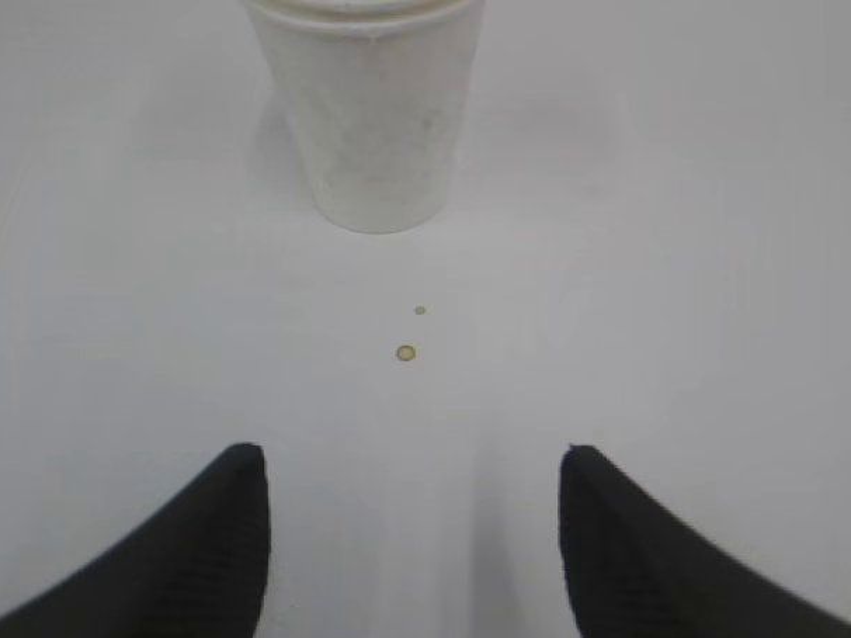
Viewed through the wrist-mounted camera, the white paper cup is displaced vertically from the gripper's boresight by 6.6 centimeters up.
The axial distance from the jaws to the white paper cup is 10.2 centimeters.
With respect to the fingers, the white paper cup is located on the left.
